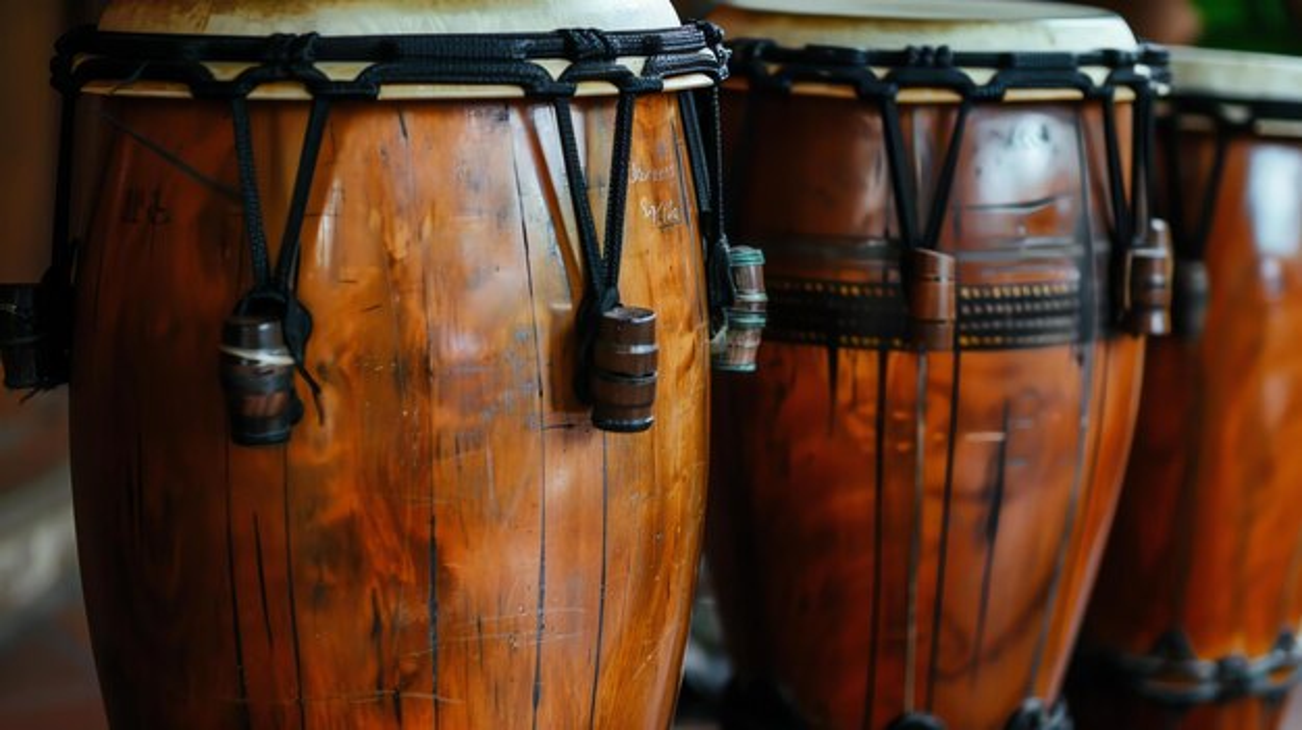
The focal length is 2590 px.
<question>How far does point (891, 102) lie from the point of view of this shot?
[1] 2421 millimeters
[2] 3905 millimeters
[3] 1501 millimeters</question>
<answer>[3]</answer>
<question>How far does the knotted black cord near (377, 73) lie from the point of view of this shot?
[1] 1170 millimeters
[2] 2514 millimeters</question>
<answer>[1]</answer>
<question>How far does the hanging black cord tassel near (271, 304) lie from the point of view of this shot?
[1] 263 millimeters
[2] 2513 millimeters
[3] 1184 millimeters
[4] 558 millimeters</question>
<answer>[3]</answer>
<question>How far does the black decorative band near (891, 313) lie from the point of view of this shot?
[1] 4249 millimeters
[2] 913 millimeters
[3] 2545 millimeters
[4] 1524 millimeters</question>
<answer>[4]</answer>
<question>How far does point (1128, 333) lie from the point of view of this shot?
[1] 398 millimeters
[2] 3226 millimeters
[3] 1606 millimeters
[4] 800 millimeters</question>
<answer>[3]</answer>
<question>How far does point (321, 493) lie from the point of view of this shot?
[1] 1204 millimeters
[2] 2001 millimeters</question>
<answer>[1]</answer>
